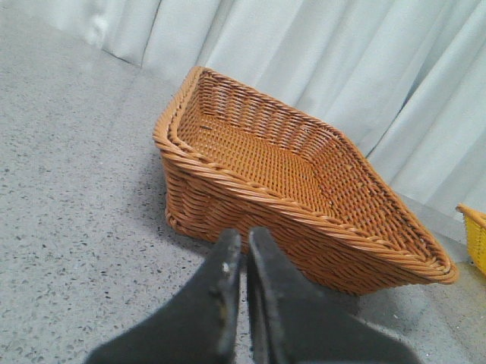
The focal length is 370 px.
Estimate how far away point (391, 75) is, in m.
0.609
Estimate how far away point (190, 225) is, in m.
0.261
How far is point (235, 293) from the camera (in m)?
0.077
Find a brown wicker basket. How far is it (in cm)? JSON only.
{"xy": [296, 183], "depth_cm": 45.0}
